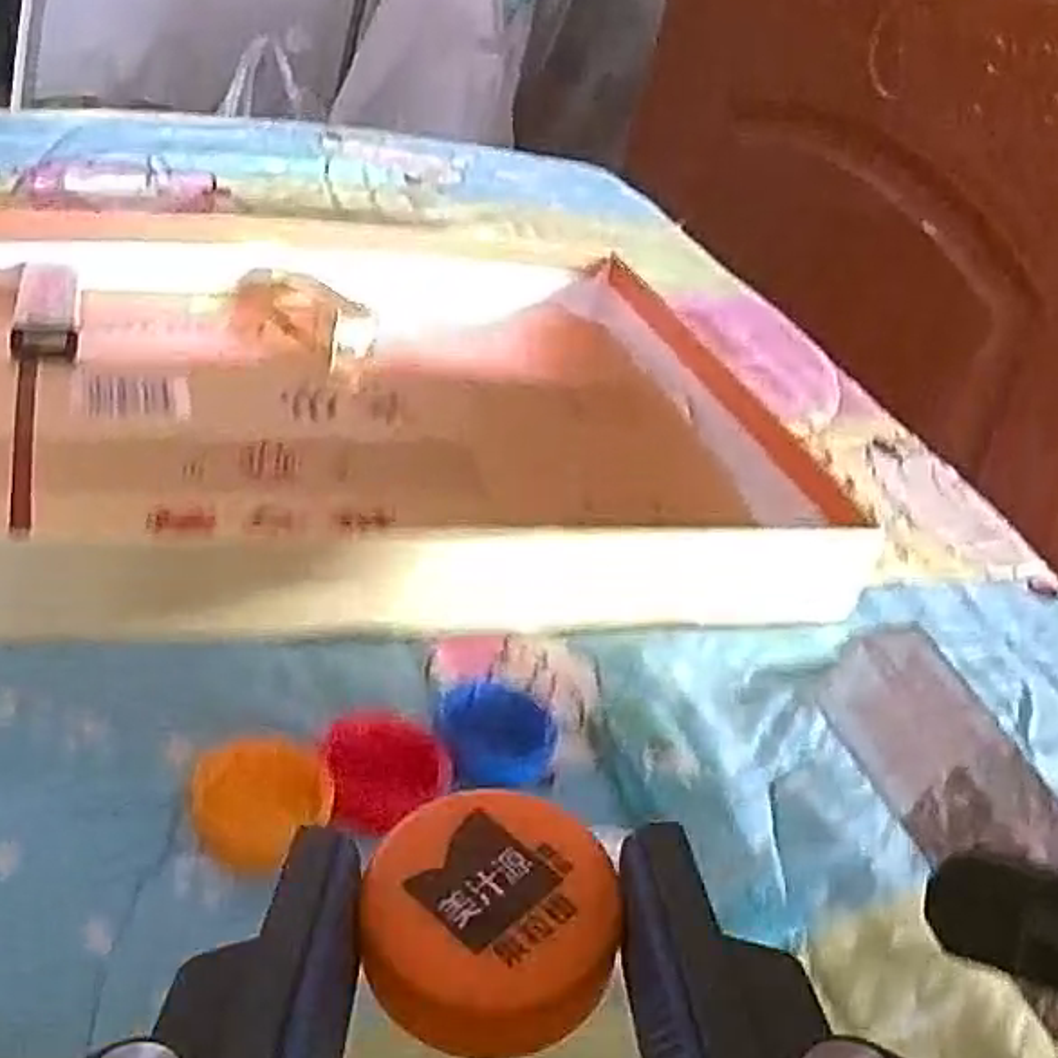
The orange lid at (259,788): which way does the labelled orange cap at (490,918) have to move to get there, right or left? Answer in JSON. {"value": "left"}
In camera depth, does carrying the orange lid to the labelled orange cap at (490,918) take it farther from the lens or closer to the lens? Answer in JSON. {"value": "closer"}
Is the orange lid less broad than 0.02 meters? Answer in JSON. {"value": false}
